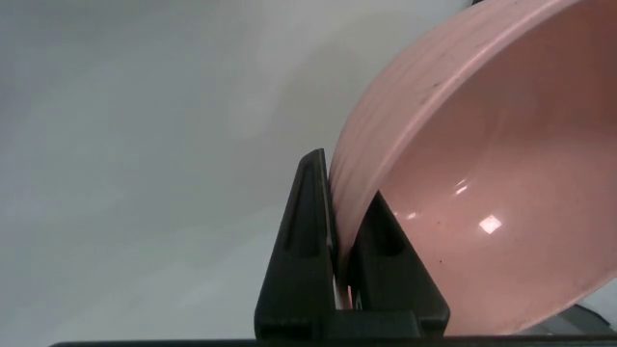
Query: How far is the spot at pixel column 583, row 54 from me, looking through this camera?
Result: 112 mm
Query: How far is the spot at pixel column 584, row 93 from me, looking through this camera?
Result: 123 mm
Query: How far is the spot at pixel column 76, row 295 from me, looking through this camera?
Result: 162 mm
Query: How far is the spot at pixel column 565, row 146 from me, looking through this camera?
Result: 139 mm
